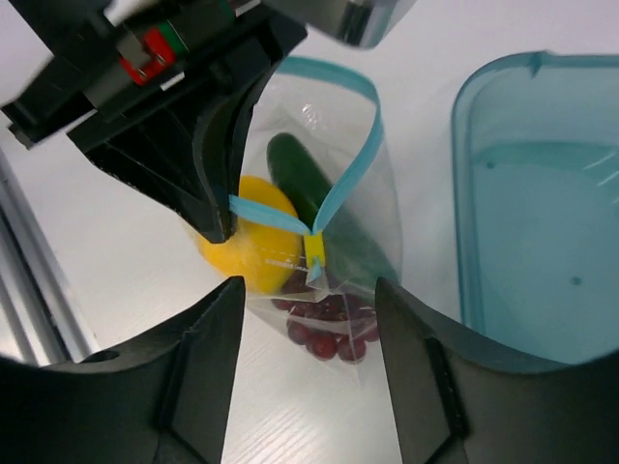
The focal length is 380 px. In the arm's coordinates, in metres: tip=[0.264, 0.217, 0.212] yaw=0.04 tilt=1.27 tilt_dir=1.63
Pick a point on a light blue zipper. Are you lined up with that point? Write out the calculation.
Light blue zipper: at (239, 208)
Spot straight below the gripper: (325, 346)
Error right in the picture: about -0.036 m
Error up in the picture: about 0.046 m
Picture right, in the arm's axes = (cos(yaw), sin(yaw)) = (cos(0.04), sin(0.04)) = (0.999, 0.040)
Picture up, in the arm's axes = (-sin(yaw), cos(yaw)) = (-0.040, 0.999)
Move = error right * picture right + error up * picture up = -0.036 * (0.999, 0.040) + 0.046 * (-0.040, 0.999) = (-0.038, 0.045) m
Goal = tip + move = (0.264, 0.217) + (-0.038, 0.045) = (0.226, 0.262) m
Length of the move = sqrt((-0.038)^2 + 0.045^2) = 0.059 m
Lined up (within 0.02 m)? 0.059 >= 0.02, so no
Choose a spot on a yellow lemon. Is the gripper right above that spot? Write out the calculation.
Yellow lemon: at (261, 253)
Spot straight below the gripper: (325, 346)
Error right in the picture: about -0.033 m
Error up in the picture: about 0.037 m
Picture right, in the arm's axes = (cos(yaw), sin(yaw)) = (cos(0.04), sin(0.04)) = (0.999, 0.040)
Picture up, in the arm's axes = (-sin(yaw), cos(yaw)) = (-0.040, 0.999)
Move = error right * picture right + error up * picture up = -0.033 * (0.999, 0.040) + 0.037 * (-0.040, 0.999) = (-0.034, 0.036) m
Goal = tip + move = (0.264, 0.217) + (-0.034, 0.036) = (0.230, 0.253) m
Length of the move = sqrt((-0.034)^2 + 0.036^2) = 0.050 m
Lined up (within 0.02 m)? 0.050 >= 0.02, so no
